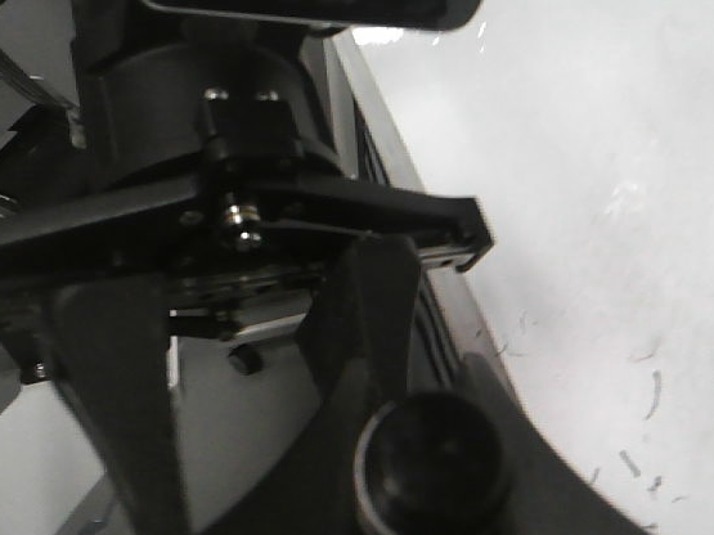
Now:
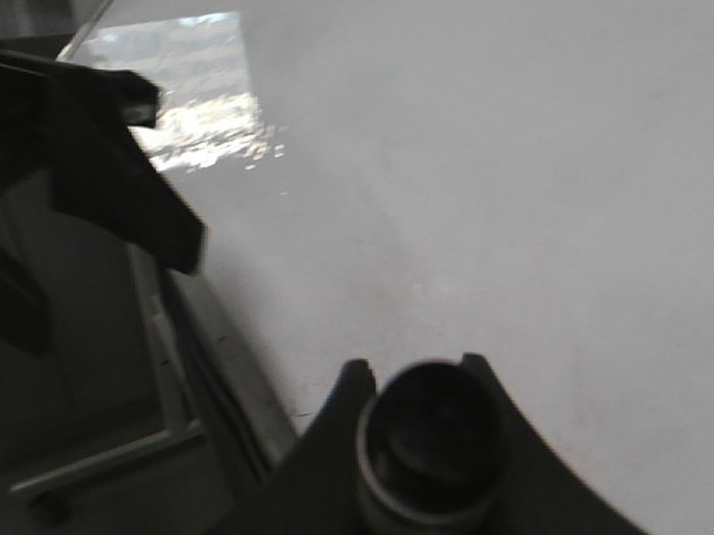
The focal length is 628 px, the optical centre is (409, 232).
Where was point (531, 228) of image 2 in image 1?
out of view
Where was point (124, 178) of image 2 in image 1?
moved
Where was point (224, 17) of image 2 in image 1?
out of view
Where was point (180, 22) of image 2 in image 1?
out of view
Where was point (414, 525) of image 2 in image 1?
on the gripper
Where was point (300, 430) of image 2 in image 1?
[515, 370]
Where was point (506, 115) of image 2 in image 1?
out of view
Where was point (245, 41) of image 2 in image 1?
out of view
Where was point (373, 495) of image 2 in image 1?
on the gripper
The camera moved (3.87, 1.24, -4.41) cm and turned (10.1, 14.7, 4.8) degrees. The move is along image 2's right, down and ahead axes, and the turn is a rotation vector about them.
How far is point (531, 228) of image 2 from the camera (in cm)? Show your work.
In image 1: out of view, so can't triangulate
Depth by eye ≈ 29.5 cm
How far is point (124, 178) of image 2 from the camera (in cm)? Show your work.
In image 1: it moved, so can't triangulate
Depth by eye ≈ 19.7 cm
